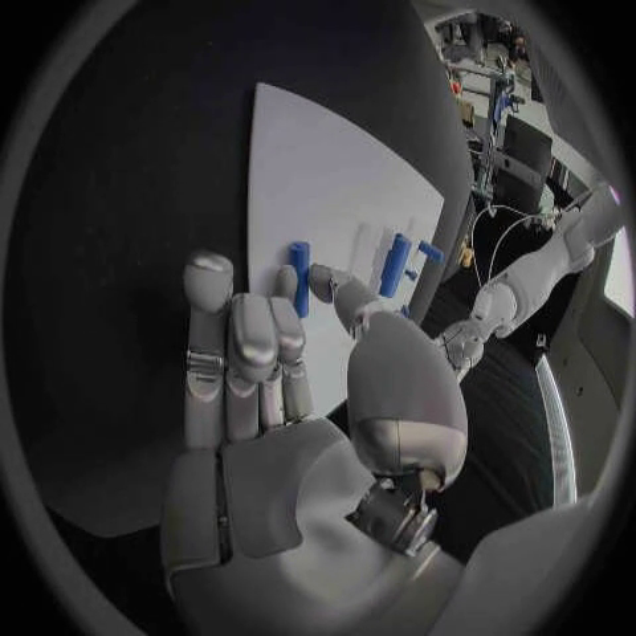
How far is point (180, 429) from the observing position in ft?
0.455

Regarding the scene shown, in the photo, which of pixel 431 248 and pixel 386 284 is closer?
pixel 386 284

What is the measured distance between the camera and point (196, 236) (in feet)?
0.286

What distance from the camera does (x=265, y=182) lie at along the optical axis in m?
0.094

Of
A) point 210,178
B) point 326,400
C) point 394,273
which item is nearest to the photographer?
point 210,178

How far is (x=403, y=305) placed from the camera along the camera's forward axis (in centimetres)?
35.1

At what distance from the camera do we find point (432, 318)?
6.510ft

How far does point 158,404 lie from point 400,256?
0.267 m

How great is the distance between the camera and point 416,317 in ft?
1.877

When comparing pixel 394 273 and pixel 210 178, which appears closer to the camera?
pixel 210 178

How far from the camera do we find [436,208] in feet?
0.890

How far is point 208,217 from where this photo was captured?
0.087 meters

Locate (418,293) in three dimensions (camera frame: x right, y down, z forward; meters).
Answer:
(0.288, -0.052, 0.439)

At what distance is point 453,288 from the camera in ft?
7.084

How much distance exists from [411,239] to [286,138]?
0.233 metres

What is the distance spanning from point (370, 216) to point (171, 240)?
0.556 feet

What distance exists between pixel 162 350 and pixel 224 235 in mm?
79

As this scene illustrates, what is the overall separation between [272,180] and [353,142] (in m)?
0.074

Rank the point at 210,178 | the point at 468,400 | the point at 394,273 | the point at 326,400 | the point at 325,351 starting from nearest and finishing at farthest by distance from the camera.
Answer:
the point at 210,178 < the point at 394,273 < the point at 325,351 < the point at 326,400 < the point at 468,400

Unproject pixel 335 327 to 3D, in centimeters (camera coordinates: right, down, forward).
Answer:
(2.9, 1.0, 22.2)

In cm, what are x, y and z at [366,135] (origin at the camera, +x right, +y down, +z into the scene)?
(4.5, -12.3, 11.8)

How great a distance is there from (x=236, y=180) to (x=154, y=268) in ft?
0.206
